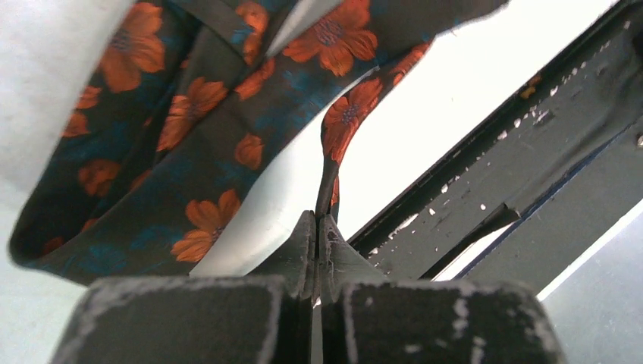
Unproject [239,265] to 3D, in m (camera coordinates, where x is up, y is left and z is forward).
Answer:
(-0.052, 0.053, 0.204)

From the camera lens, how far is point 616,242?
253 mm

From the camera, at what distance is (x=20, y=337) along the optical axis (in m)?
0.19

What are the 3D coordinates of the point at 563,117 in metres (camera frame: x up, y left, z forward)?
(0.046, -0.167, 0.225)

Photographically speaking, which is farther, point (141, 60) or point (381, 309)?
point (141, 60)

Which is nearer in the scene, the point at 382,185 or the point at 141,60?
the point at 141,60

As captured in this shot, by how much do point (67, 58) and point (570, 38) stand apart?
0.31m

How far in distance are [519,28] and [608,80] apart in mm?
79

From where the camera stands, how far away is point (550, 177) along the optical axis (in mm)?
232

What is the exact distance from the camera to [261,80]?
17.9 cm

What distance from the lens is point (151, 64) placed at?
163 millimetres

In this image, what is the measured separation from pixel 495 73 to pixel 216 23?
0.17 meters

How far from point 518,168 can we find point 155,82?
23.4cm

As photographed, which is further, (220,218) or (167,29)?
(220,218)

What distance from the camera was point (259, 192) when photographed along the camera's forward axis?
198 millimetres

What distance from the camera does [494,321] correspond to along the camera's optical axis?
0.03 metres

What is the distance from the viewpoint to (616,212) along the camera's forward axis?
0.25 meters
